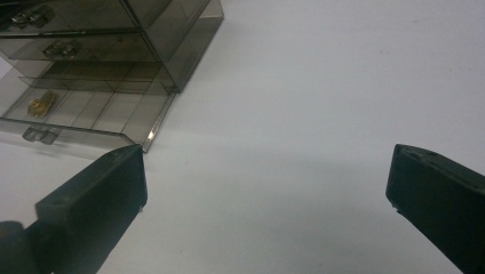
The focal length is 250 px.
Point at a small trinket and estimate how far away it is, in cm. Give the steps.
Position in the image: (41, 105)
Endpoints: (29, 113), (55, 97)
Size in pixels = sqrt((55 - 29)^2 + (113 - 97)^2) = 31 px
True size: about 3.3 cm
Distance from the camera = focal length * true size / size in pixels = 250 * 3.3 / 31 = 26.6 cm
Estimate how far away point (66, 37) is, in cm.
22.7
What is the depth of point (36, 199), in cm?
21.2
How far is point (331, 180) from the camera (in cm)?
16.1
